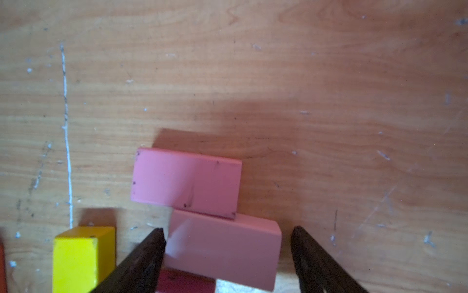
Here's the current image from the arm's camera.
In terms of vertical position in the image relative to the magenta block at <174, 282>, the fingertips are further up.
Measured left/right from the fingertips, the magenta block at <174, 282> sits 3.2 cm left.
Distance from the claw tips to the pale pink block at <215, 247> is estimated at 1.2 cm.
